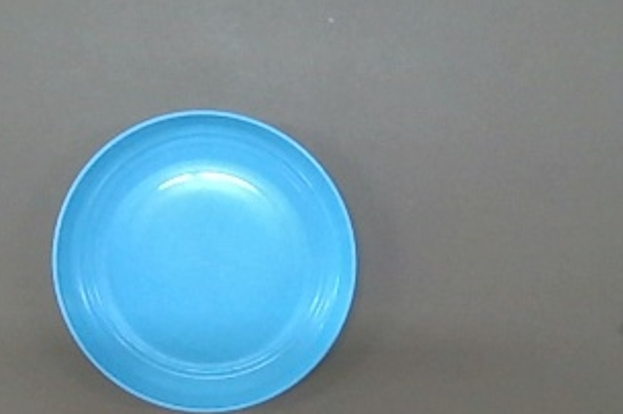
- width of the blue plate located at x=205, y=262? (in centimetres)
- The blue plate located at x=205, y=262 is approximately 19.9 centimeters in width.
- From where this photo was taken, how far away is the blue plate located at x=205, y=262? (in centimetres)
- The camera is separated from the blue plate located at x=205, y=262 by 53.5 centimeters.
